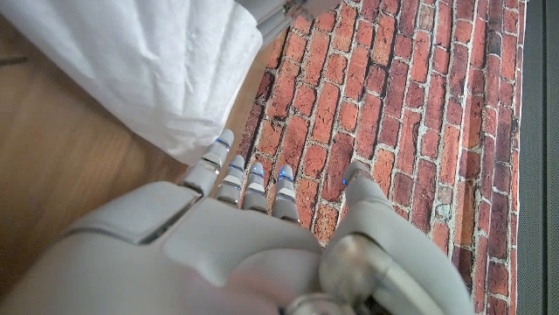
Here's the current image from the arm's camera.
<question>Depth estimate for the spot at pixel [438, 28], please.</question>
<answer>About 678mm.</answer>
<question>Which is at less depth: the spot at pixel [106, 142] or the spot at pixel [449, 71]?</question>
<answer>The spot at pixel [106, 142] is closer.</answer>
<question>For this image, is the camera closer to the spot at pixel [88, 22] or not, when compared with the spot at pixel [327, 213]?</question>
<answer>Yes</answer>
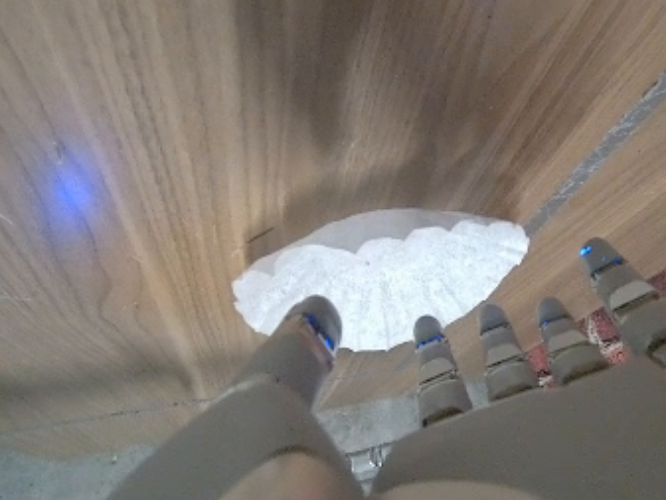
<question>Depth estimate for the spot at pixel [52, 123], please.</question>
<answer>About 191mm.</answer>
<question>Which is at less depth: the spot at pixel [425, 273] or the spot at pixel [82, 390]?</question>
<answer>The spot at pixel [425, 273] is closer.</answer>
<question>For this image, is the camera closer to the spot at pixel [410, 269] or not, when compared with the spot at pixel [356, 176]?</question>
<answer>No</answer>
